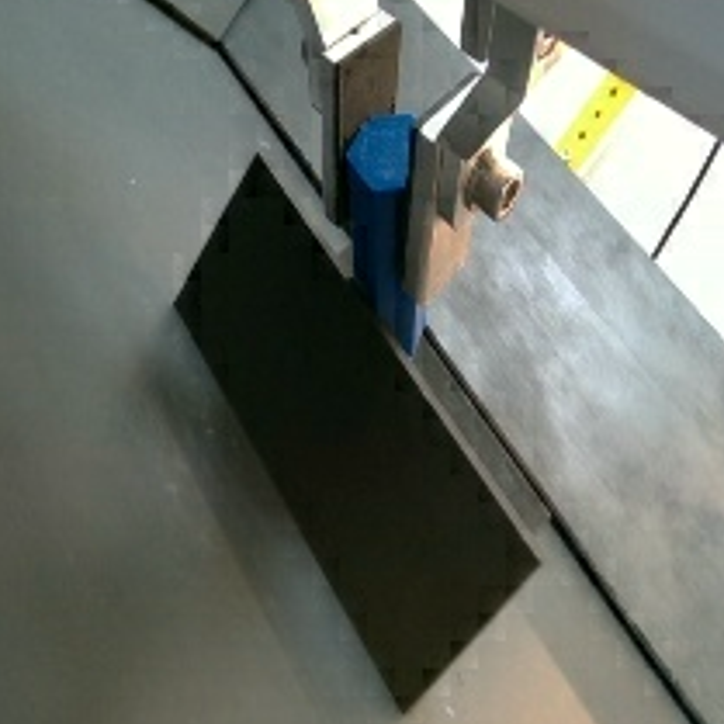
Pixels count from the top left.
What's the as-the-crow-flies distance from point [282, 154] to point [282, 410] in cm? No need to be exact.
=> 30 centimeters
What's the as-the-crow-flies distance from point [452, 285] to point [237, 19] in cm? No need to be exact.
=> 28 centimeters
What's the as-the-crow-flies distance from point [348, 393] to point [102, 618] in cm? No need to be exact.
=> 7 centimeters
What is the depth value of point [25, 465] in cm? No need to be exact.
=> 11 centimeters
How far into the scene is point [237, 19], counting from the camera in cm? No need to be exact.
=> 49 centimeters
